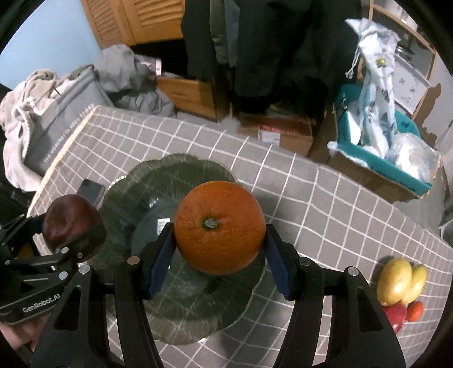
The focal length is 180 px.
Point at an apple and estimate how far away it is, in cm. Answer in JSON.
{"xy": [70, 215], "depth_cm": 10.7}
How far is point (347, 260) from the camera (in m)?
0.179
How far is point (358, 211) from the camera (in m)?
0.199
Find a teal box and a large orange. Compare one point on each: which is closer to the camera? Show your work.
Teal box: at (350, 92), depth ≈ 34.3 cm
Large orange: at (219, 220), depth ≈ 9.3 cm
Depths: 9.3 < 34.3
Answer: large orange
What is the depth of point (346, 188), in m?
0.210
